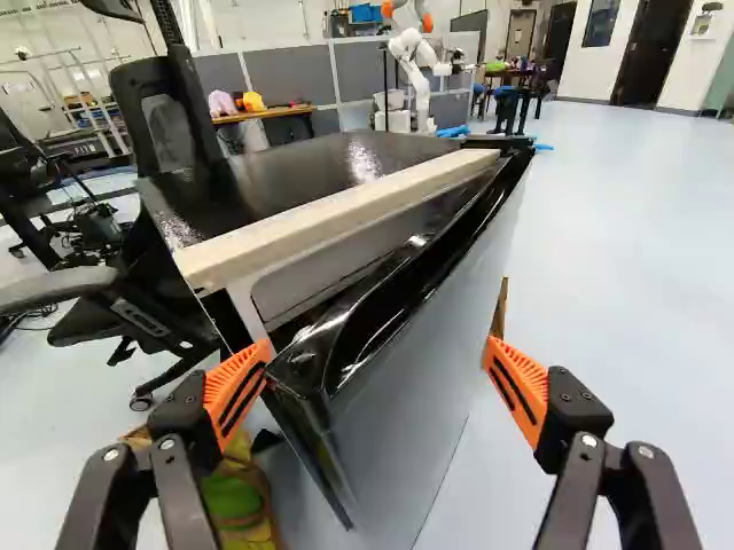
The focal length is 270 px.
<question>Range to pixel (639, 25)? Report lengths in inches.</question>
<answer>179.1 inches.</answer>
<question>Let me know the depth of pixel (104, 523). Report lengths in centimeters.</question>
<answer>7.9 centimeters.</answer>
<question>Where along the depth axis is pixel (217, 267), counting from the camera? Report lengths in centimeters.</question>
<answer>19.5 centimeters.</answer>
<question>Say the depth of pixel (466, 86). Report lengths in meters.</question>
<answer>3.306 meters.</answer>
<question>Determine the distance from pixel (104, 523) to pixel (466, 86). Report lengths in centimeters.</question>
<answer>427.2 centimeters.</answer>
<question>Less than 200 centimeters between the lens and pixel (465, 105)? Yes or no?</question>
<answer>No.</answer>
